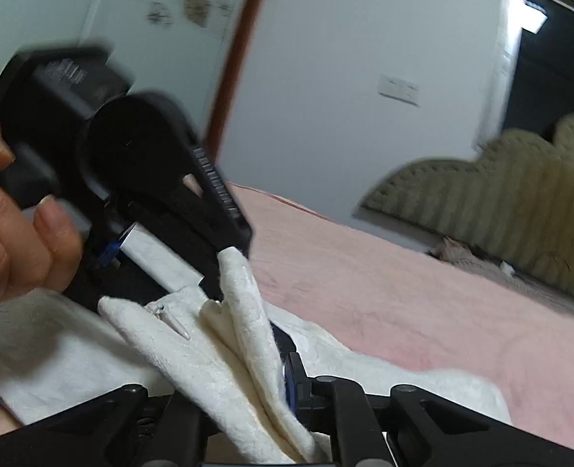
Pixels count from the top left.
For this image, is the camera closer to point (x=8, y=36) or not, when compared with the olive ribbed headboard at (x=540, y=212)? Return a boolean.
True
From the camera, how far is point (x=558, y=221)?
I'd say 119.7 centimeters.
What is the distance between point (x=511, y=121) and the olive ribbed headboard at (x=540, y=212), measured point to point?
40.7 centimeters
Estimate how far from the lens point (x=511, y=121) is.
Its depth is about 131.7 centimeters.
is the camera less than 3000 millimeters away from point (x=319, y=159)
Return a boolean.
True
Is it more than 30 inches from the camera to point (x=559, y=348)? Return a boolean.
False
